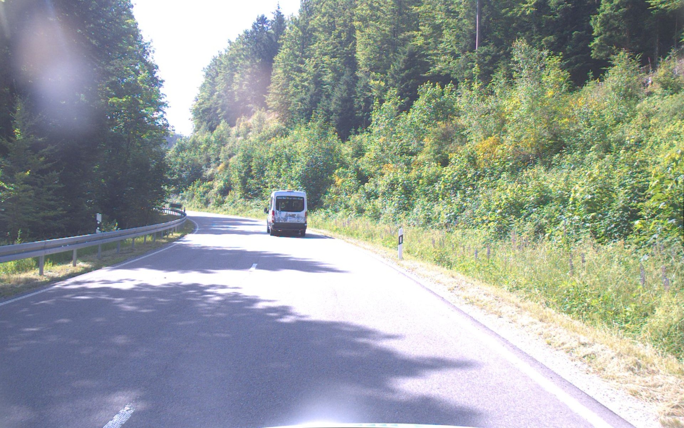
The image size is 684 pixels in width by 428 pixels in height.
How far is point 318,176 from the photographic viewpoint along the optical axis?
60.0 meters

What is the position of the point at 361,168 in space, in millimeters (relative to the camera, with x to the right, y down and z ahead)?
(1290, -3614, 52053)

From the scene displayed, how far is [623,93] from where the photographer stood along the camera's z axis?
1258 inches

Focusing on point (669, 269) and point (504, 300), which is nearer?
point (669, 269)

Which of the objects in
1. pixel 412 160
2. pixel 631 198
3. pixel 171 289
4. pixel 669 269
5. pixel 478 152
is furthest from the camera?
pixel 412 160

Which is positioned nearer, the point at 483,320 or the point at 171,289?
the point at 483,320

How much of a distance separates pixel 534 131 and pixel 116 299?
22.2 m

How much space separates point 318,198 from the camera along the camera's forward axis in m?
61.0

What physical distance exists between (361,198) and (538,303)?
3710cm

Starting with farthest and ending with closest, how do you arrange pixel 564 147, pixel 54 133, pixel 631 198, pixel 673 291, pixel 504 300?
1. pixel 564 147
2. pixel 54 133
3. pixel 631 198
4. pixel 504 300
5. pixel 673 291

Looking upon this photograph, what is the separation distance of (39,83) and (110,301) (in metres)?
16.2

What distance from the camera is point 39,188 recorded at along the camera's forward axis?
19.8 m

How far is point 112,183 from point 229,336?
116 ft

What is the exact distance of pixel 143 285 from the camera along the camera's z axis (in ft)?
38.8

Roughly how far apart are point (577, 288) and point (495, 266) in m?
5.40

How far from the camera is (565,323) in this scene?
7.98 metres

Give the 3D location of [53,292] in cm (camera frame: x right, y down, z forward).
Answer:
(-558, 148, 1094)

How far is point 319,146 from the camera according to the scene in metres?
63.0

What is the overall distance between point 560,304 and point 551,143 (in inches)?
707

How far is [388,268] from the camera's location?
51.3ft

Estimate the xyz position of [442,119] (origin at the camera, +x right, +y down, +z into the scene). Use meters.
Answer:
(6.83, -6.24, 41.33)

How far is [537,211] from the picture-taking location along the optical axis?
20246mm

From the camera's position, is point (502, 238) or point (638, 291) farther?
point (502, 238)
